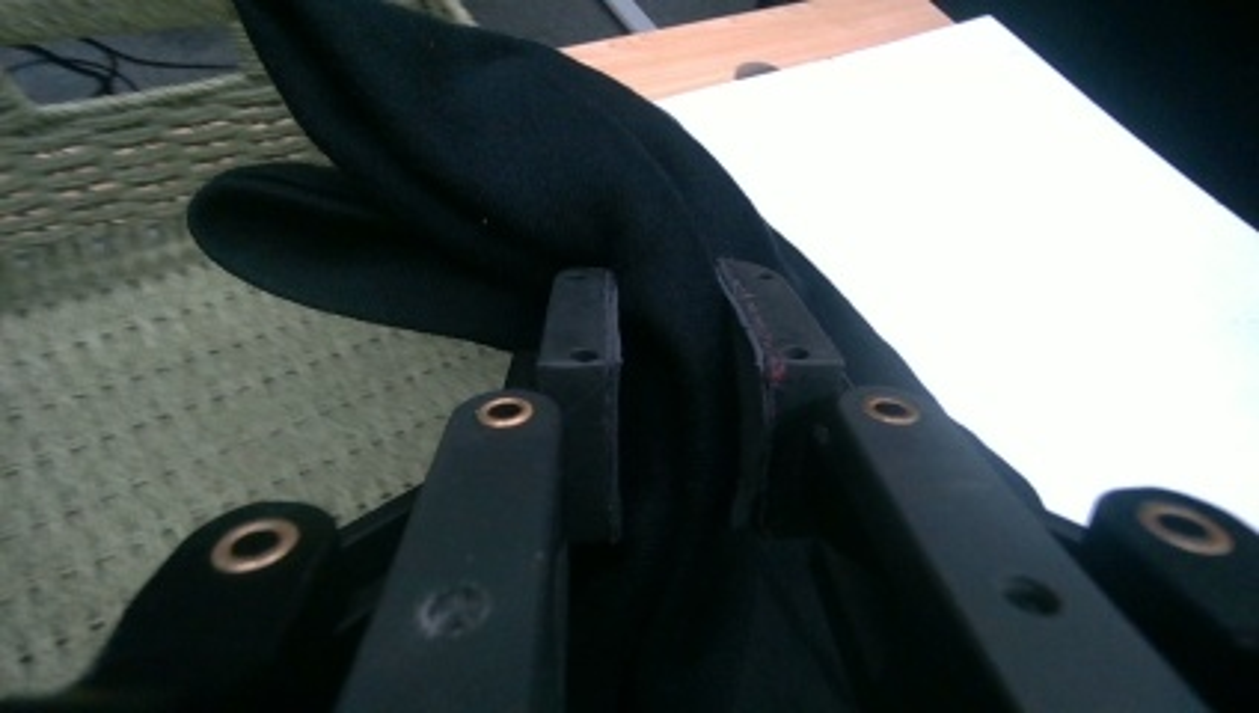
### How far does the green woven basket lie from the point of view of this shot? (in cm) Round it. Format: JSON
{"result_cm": 28}

